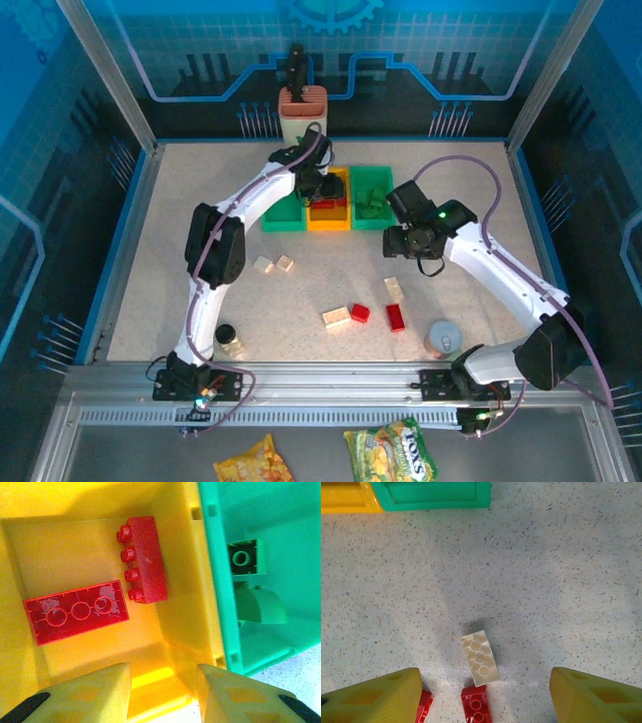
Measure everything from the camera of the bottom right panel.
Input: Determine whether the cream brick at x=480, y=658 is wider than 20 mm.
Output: Yes
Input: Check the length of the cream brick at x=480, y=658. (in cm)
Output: ~6.3 cm
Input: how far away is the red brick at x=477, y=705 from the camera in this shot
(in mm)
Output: ~241 mm
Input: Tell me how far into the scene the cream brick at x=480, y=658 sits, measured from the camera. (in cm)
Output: ~23.6 cm
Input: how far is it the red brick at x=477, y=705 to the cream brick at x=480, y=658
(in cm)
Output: ~6.1 cm
